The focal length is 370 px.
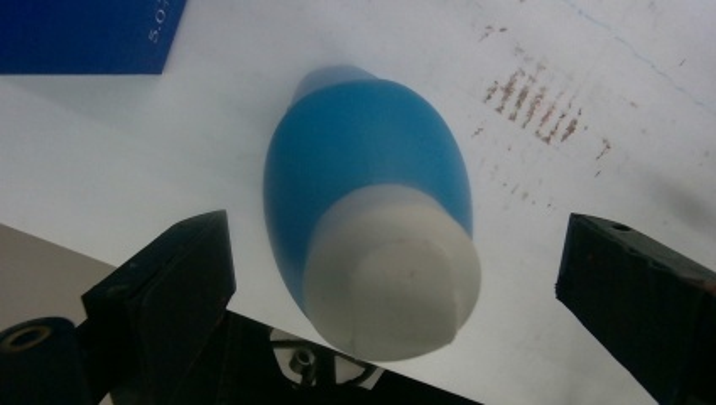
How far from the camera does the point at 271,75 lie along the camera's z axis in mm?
225

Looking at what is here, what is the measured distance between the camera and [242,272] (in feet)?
0.871

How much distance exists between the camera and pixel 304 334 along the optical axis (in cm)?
28.7

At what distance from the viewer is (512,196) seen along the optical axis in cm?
27.2

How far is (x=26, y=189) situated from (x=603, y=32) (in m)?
0.386

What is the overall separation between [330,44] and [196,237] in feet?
0.586

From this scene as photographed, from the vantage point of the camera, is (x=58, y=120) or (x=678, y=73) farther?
(x=678, y=73)

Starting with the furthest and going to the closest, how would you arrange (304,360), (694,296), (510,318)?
1. (304,360)
2. (510,318)
3. (694,296)

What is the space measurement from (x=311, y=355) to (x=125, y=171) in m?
0.882

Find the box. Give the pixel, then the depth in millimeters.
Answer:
[85, 34], 134 millimeters

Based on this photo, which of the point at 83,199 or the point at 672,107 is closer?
the point at 83,199

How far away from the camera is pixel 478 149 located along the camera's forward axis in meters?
0.256

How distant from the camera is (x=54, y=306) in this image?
1006 mm

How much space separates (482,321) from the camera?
307mm

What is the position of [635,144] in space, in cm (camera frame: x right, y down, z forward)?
(20.3, -4.3, 26.7)

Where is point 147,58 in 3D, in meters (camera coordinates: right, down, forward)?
(-0.110, -0.076, 0.190)

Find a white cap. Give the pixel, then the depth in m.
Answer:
(392,291), 0.055 m

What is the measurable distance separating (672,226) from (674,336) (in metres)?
0.305

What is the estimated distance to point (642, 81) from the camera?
25.1 cm
